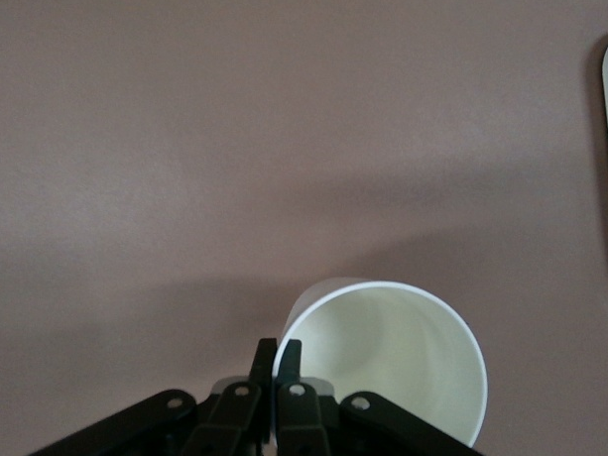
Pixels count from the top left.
What's the camera depth reading for the surface at (95, 213)?
27.6 cm
How far does the surface at (560, 100) lie from the point of view of this shot?
30.5 cm
From the camera, how far is the surface at (372, 421)?
10.1 cm
what depth is the surface at (127, 446) at
9.4 cm
How far is the surface at (438, 222) from where the picture was taken?
30.2 cm
which is deeper the surface at (591, 206) or the surface at (16, 137)
the surface at (591, 206)
If you stretched a string from the surface at (438, 222) straight to the surface at (95, 213), how long would it be?
25.8 cm
